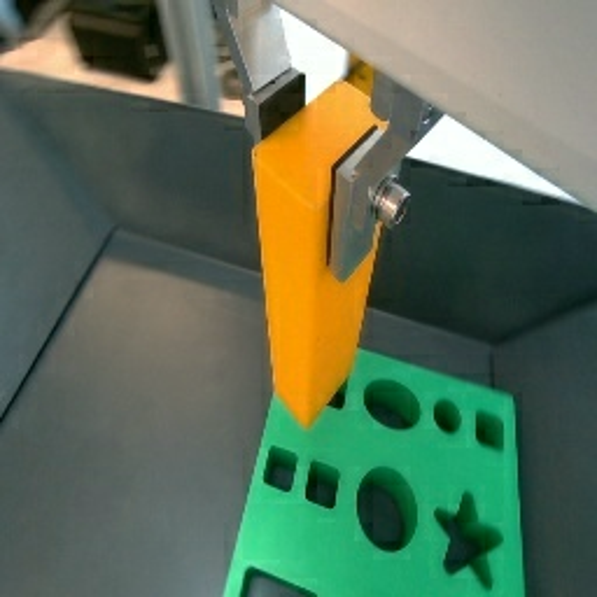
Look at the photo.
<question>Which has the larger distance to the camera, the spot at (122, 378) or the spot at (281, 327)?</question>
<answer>The spot at (122, 378).</answer>
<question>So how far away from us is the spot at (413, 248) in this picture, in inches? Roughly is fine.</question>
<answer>Around 16 inches.</answer>
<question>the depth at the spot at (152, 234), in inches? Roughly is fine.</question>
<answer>Around 20 inches.</answer>
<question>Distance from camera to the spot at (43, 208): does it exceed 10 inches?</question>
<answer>Yes.</answer>
